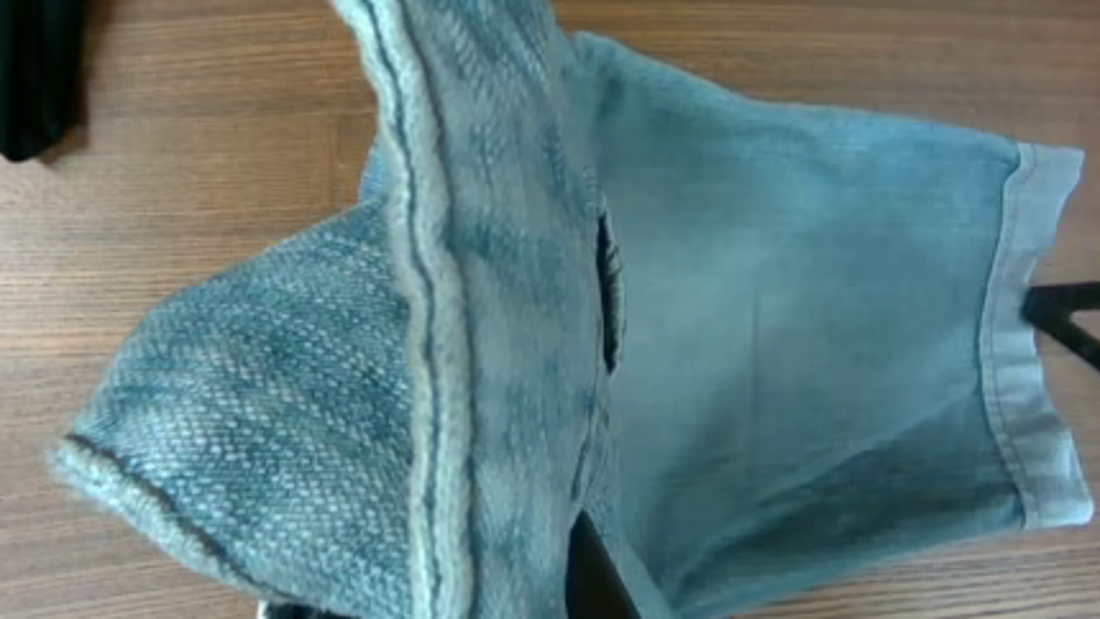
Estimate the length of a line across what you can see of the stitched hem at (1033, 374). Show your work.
True size ≈ 18.9 cm
Opposite edges: (1027, 144), (1038, 527)
Size in pixels = √((1038 - 1027)² + (527 - 144)²) = 383 px
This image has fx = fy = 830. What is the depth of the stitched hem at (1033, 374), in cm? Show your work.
Distance from the camera = focal length × true size / size in pixels = 830 × 18.9 / 383 = 41.0 cm
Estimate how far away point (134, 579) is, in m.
0.347
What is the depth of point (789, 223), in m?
0.392
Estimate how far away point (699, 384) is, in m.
0.385
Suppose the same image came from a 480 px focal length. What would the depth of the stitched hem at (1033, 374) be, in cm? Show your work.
Distance from the camera = focal length × true size / size in pixels = 480 × 18.9 / 383 = 23.7 cm
